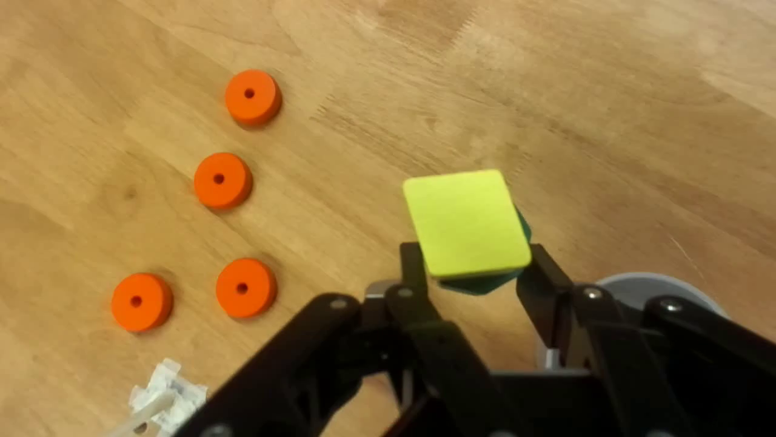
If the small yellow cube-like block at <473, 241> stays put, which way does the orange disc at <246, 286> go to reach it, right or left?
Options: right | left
right
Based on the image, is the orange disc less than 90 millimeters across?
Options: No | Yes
Yes
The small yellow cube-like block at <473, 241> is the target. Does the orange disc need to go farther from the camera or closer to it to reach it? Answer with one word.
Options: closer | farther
closer
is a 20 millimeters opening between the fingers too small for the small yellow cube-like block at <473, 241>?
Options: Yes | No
Yes
